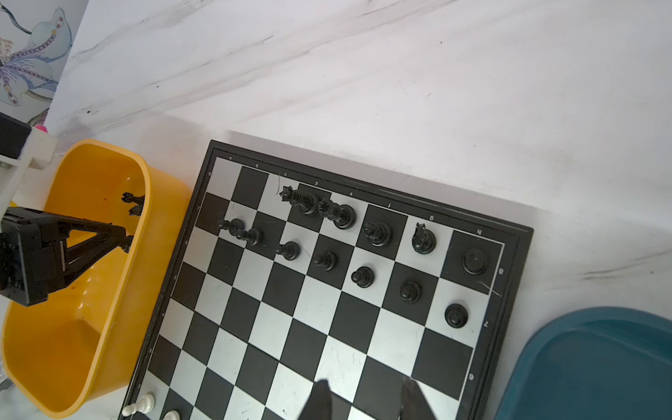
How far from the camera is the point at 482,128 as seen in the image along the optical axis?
0.247 m

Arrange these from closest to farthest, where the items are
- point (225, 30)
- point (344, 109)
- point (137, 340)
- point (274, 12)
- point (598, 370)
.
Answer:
point (598, 370)
point (344, 109)
point (137, 340)
point (274, 12)
point (225, 30)

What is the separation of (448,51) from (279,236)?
0.217 metres

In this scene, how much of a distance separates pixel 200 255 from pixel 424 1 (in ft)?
1.045

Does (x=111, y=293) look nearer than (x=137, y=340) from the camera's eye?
No

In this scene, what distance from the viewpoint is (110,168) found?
0.399 m

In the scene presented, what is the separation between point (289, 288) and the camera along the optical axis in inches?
10.76

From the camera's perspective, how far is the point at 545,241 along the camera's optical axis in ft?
0.701

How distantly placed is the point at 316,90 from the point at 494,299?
0.249 meters

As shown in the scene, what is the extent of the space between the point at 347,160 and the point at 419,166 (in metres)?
0.069

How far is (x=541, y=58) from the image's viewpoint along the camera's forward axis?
0.238 meters

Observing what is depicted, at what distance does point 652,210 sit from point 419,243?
0.518 feet

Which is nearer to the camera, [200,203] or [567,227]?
[567,227]

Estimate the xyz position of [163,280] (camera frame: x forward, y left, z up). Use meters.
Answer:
(0.337, 0.177, -0.070)

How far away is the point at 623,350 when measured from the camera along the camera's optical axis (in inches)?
7.08

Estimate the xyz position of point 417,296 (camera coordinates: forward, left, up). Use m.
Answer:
(0.220, -0.060, -0.059)

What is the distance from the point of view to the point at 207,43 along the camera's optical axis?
0.410m

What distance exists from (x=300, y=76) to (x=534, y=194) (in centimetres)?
25.0

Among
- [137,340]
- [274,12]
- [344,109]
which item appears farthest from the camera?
[274,12]

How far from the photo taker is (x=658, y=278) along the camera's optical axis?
0.182m

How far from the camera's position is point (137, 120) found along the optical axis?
0.441 metres

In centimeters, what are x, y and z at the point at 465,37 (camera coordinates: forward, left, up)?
(26.8, -11.5, 14.2)

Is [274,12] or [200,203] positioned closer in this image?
[200,203]
